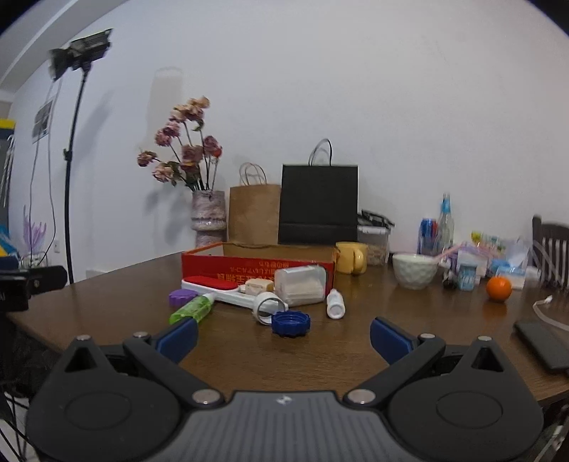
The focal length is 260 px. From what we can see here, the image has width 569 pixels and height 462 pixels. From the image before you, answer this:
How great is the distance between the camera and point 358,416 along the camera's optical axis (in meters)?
0.048

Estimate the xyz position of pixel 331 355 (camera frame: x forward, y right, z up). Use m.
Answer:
(0.296, 0.055, -0.117)

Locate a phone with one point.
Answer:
[541,343]

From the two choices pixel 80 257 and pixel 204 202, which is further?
pixel 80 257

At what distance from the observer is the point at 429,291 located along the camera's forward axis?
0.545 metres

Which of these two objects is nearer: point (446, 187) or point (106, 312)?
point (106, 312)

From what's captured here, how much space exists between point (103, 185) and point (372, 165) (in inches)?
52.33

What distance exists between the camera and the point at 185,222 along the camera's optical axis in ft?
3.534

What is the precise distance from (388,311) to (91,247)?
5.013ft

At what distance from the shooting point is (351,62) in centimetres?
83.1

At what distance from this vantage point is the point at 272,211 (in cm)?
91.9

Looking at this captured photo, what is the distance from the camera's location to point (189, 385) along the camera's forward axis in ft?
0.196

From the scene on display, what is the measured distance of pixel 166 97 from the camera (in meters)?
1.005

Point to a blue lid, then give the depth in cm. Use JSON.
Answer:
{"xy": [291, 322], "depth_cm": 34.2}

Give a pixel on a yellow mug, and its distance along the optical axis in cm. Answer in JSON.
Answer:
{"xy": [351, 257], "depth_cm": 71.0}

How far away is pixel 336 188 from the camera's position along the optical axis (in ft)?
2.704

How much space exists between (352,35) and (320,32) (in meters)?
0.138

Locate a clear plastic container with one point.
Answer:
(301, 284)

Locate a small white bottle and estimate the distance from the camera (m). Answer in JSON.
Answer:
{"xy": [335, 303], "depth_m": 0.404}

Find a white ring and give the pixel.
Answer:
(267, 306)

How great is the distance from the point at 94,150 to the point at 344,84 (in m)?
1.361

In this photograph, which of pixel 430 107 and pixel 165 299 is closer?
pixel 165 299

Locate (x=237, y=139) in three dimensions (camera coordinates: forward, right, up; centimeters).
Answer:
(97.4, -19.4, 46.5)
